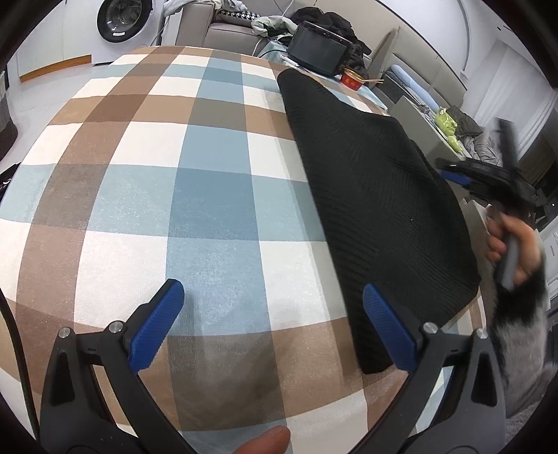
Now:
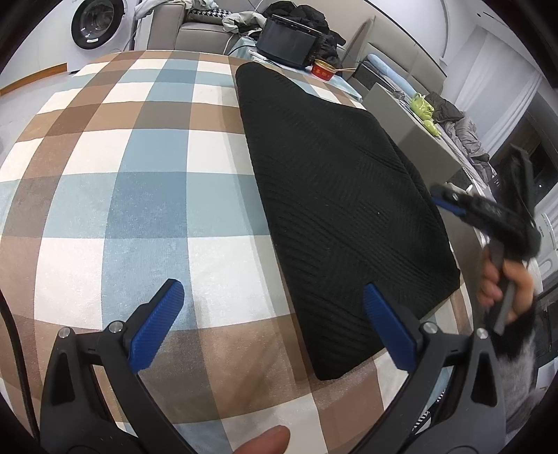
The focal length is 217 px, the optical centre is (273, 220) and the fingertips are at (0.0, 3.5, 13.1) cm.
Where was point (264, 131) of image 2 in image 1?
[311, 138]
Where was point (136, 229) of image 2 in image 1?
[201, 228]
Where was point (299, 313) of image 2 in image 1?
[350, 316]
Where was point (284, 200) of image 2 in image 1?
[334, 205]
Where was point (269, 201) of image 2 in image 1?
[322, 207]
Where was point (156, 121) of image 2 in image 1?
[210, 119]
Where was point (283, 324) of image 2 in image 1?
[336, 327]
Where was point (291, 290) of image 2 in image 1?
[344, 293]
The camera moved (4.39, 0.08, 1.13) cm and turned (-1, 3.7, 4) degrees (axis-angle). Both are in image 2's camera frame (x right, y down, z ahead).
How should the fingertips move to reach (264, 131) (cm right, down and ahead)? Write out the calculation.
Same point in image 1: (311, 138)
Lens distortion: too large to triangulate
Estimated depth ≈ 22.6 cm
Right of the camera ≈ -1.0 cm
Down from the camera ≈ -9.9 cm
Offset = (right, down, depth) - fingertips = (-1.0, -9.9, 22.6) - (0.0, 3.5, 13.1) = (-1.0, -13.4, 9.5) cm
Between the fingers? no
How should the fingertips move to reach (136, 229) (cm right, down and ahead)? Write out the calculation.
Same point in image 1: (201, 228)
Lens distortion: too large to triangulate
Estimated depth ≈ 15.0 cm
Right of the camera ≈ -11.1 cm
Down from the camera ≈ 0.7 cm
Offset = (right, down, depth) - fingertips = (-11.1, 0.7, 15.0) - (0.0, 3.5, 13.1) = (-11.1, -2.8, 1.9) cm
Between the fingers? no
